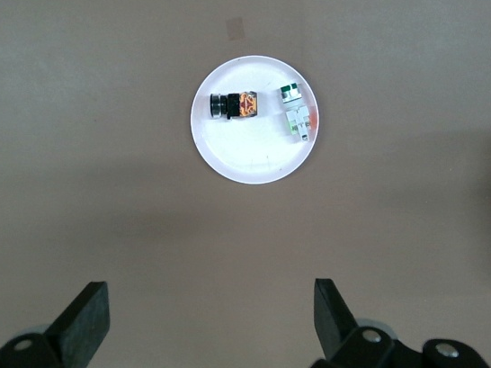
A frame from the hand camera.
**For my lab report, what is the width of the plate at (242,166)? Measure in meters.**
~0.185 meters.

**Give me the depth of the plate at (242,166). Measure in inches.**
~20.6 inches.

